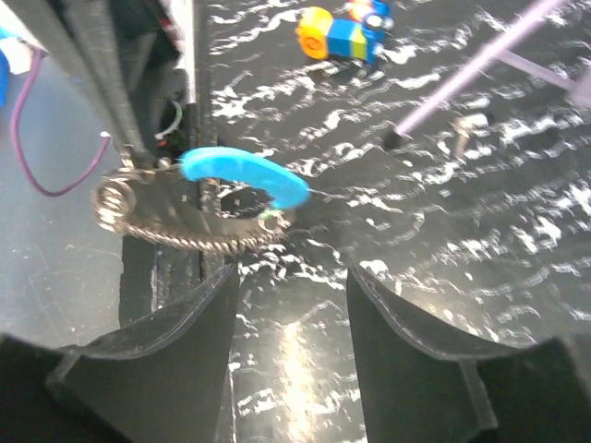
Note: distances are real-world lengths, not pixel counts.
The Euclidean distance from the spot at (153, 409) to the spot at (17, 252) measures 65.2 centimetres.
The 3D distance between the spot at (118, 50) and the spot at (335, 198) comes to 32.3 centimetres.
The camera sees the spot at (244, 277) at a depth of 46.3 centimetres.
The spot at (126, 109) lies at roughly 18.5 centimetres from the camera.
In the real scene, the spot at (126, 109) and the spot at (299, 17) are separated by 49.1 centimetres, point to point.
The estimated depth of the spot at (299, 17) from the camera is 58.1 centimetres.
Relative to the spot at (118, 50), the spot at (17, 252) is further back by 38.4 centimetres.
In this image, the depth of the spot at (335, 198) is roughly 46.7 centimetres.
